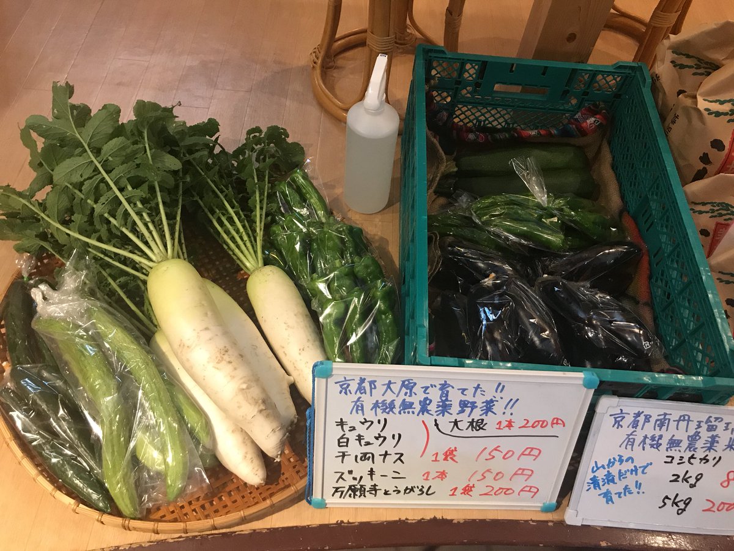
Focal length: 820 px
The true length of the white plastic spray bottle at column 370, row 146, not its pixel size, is 22.3 cm.
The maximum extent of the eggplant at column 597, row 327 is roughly 15.8 cm.
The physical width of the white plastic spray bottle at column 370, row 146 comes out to 6.6 cm.
